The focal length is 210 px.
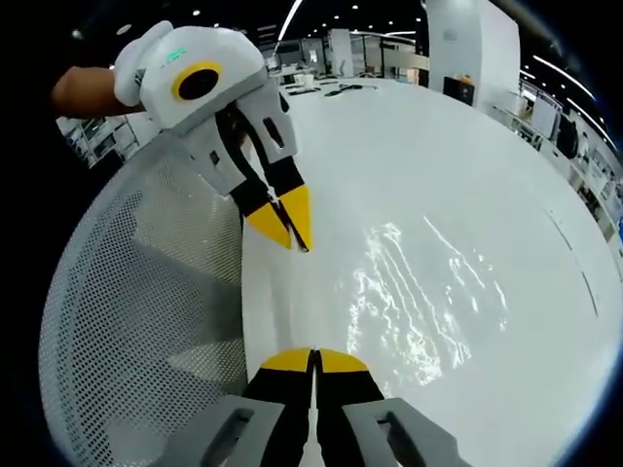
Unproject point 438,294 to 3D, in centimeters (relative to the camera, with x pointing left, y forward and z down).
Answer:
(-12.1, 16.8, 4.2)

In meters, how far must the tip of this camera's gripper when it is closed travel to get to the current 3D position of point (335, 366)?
0.042

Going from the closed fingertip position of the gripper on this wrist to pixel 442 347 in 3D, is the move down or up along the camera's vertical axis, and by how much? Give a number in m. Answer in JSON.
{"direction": "down", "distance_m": 0.029}

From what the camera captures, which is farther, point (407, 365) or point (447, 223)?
point (447, 223)

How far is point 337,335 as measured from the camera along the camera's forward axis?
160mm

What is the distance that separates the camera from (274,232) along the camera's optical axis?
0.525ft

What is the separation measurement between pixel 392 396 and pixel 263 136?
220mm

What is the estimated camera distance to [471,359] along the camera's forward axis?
12.3 centimetres

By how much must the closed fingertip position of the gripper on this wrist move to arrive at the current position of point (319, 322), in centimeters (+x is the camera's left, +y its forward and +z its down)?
(0.5, 4.1, 0.6)

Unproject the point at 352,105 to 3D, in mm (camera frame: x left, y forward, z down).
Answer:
(-136, 555, -490)

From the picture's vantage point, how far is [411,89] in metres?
0.874

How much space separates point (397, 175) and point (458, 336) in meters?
0.241

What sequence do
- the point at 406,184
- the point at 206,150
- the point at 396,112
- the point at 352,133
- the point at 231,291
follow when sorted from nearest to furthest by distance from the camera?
1. the point at 206,150
2. the point at 231,291
3. the point at 406,184
4. the point at 352,133
5. the point at 396,112

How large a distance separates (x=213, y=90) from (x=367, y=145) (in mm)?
333

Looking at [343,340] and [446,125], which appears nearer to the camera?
[343,340]

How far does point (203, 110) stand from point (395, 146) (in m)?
0.362

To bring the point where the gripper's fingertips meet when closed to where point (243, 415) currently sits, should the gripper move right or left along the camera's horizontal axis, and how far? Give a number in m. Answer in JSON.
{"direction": "left", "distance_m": 0.033}

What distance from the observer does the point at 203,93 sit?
0.254ft

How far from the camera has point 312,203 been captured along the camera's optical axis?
258mm

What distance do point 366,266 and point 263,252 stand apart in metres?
0.110

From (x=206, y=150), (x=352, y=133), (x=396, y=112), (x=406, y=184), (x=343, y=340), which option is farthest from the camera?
(x=396, y=112)

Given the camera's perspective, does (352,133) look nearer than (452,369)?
No

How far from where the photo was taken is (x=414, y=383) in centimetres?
12.5

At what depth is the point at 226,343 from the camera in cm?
16.7

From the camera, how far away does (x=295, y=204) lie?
0.510ft

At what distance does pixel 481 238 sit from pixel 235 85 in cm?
30.0

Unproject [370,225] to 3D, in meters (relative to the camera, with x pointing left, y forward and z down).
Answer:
(-0.066, 0.227, -0.029)
